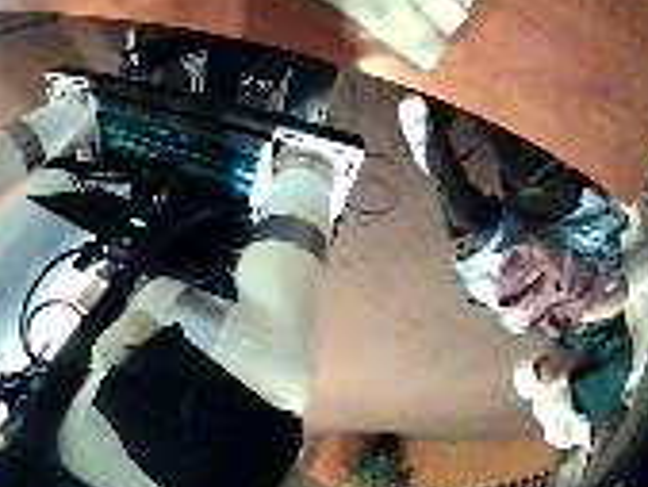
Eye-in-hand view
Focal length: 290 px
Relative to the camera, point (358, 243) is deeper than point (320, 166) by 111.1 centimetres.
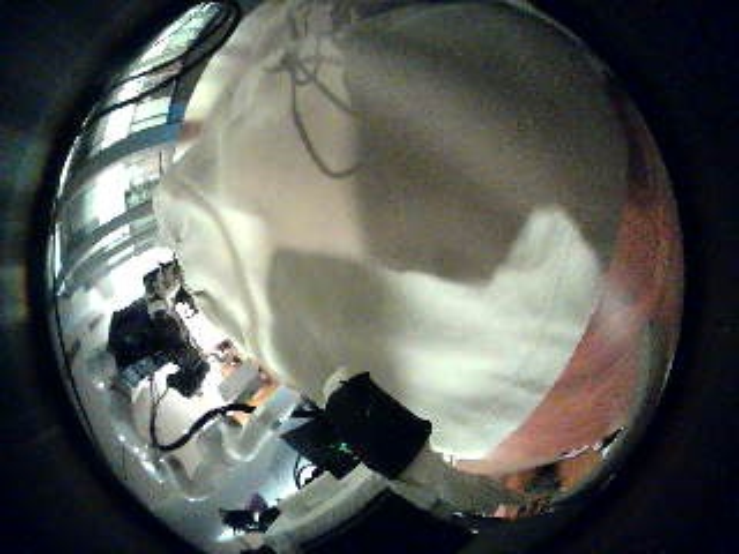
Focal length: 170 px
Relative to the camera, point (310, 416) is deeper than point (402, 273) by 42.1 centimetres.
